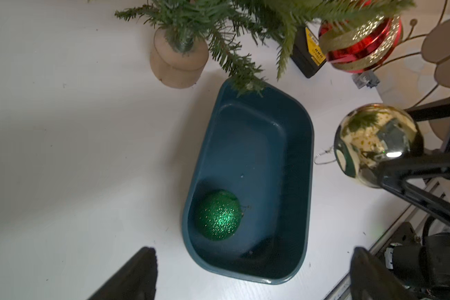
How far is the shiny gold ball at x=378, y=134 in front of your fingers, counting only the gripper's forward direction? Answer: 3.2in
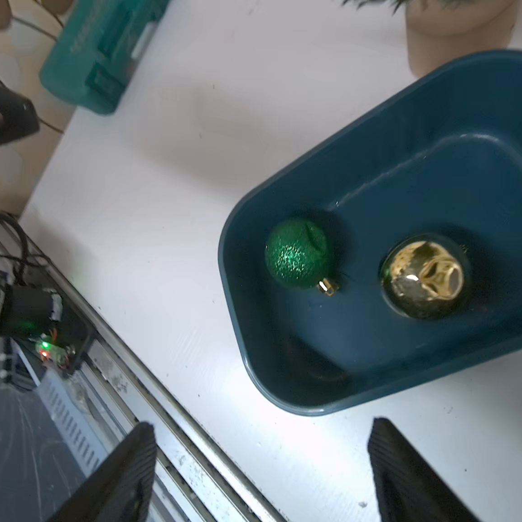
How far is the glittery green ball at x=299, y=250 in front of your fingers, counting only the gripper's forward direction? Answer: 6.3in
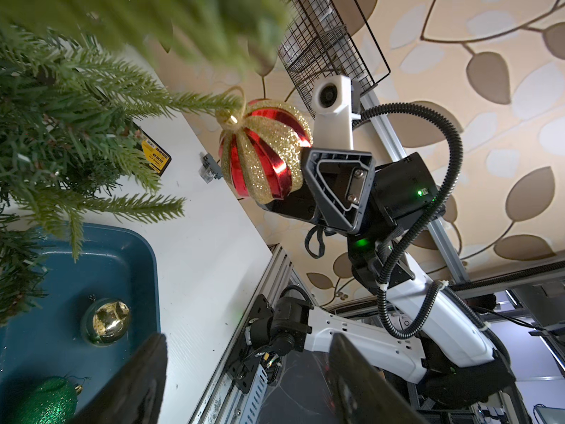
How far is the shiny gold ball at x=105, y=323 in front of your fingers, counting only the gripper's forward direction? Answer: 5.7in
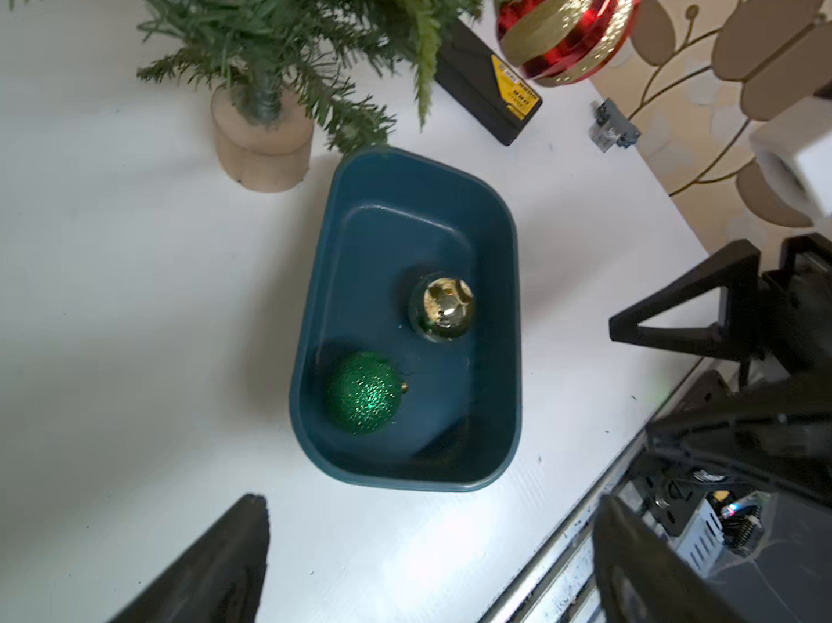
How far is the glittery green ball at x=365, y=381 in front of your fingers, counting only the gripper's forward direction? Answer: 5.9in
